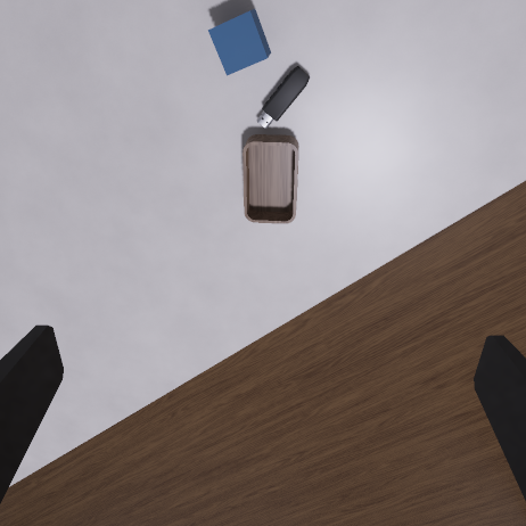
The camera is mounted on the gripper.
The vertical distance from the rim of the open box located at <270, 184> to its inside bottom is 1.8 centimeters.
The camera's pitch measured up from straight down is 32 deg.
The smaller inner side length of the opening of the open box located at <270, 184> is 4.0 centimeters.
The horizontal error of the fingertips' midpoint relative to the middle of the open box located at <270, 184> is 6.9 centimeters.
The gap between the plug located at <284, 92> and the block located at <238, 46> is 2.0 centimeters.
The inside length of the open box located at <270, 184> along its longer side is 6.7 centimeters.
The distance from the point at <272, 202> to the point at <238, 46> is 13.7 centimeters.
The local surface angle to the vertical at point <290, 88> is 90 deg.
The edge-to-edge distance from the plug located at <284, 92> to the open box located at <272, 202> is 0.7 centimeters.
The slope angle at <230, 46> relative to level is 0 deg.
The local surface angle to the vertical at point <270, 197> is 90 deg.
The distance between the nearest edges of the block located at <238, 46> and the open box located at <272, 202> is 5.4 centimeters.
